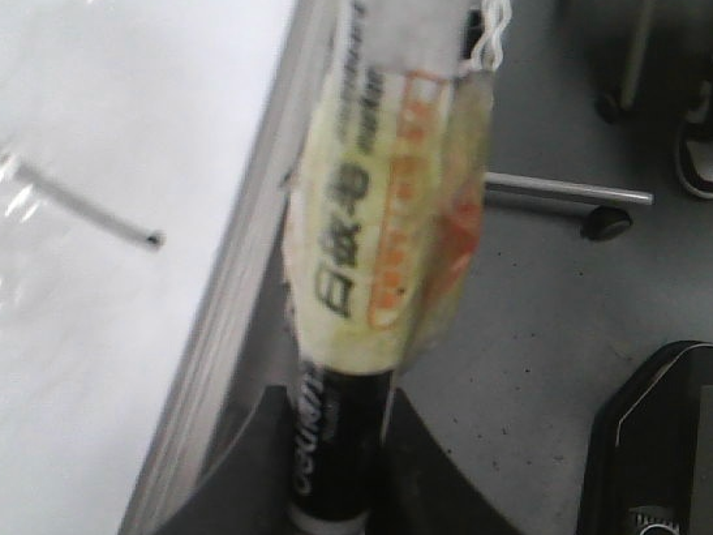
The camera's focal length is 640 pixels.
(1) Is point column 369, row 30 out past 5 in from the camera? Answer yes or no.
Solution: No.
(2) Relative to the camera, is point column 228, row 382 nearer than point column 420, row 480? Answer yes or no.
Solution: No.
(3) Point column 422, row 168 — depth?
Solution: About 2.8 in.
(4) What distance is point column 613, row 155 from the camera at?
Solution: About 43.0 in.
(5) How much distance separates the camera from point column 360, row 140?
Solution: About 2.7 in.
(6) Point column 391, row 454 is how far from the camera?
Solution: About 3.6 in.
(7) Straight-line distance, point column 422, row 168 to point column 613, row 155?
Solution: About 44.0 in.
